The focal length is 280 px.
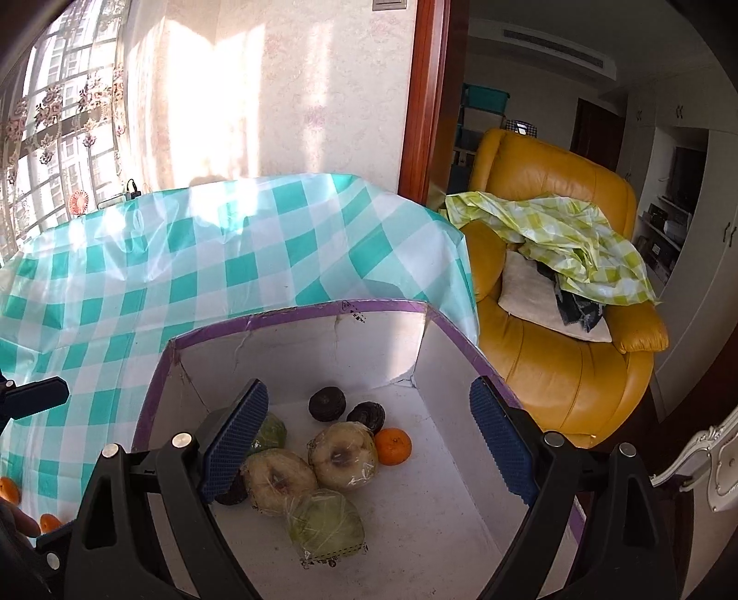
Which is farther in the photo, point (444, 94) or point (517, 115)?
point (517, 115)

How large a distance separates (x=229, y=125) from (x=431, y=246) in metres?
0.926

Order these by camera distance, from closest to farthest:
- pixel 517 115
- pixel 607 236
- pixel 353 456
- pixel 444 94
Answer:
pixel 353 456, pixel 444 94, pixel 607 236, pixel 517 115

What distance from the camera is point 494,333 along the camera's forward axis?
72.5 cm

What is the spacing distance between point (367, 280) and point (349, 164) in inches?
18.83

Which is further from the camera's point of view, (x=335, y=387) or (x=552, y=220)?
(x=552, y=220)

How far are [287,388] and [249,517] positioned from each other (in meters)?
0.139

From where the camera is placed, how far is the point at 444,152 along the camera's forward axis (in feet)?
2.144

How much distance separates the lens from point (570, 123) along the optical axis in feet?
9.181

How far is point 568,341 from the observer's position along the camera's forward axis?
703 millimetres

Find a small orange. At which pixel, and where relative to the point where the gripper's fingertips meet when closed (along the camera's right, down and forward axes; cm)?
(392,446), offset (1.8, 8.7, 10.0)

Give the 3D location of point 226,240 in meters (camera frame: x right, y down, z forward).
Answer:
(-0.261, -0.118, 0.455)

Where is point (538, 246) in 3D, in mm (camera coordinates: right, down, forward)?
(588, -208, 856)

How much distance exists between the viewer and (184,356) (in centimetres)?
20.1

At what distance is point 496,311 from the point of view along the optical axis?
2.543 ft

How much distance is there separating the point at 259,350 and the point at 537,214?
93.9cm

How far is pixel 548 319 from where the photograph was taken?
737 mm

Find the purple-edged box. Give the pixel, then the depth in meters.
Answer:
(295,319), 0.241 meters

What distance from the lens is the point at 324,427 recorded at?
0.267m
